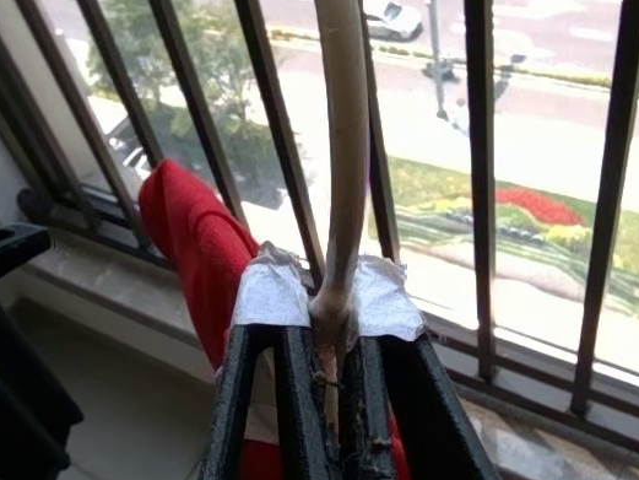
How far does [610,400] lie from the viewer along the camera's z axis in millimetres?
1030

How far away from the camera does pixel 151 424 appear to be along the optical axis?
5.149 feet

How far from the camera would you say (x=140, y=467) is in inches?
59.53

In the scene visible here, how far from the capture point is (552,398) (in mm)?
1060
